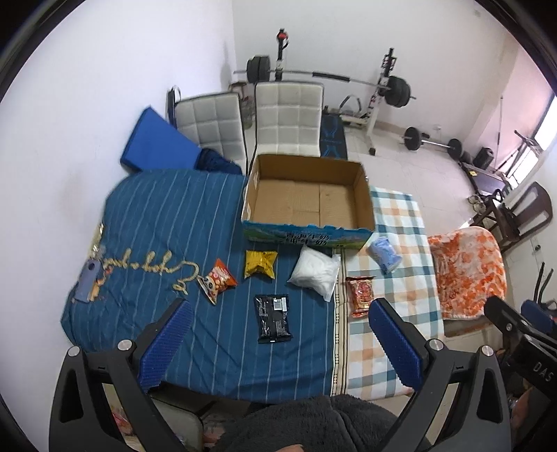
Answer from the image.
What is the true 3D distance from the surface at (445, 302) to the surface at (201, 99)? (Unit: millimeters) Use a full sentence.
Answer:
The direct distance between the surface at (445, 302) and the surface at (201, 99) works out to 1442 millimeters.
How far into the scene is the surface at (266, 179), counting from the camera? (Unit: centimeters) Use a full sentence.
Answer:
From the lens, the surface at (266, 179) is about 69.5 centimeters away.
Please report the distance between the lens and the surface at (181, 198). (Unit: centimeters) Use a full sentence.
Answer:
From the lens, the surface at (181, 198) is about 64.5 centimeters away.
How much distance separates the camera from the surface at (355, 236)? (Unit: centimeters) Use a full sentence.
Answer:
Seen from the camera, the surface at (355, 236) lies at a depth of 51.8 centimeters.
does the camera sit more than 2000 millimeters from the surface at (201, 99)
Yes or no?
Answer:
no
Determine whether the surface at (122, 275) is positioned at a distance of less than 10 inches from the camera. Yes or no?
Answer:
no
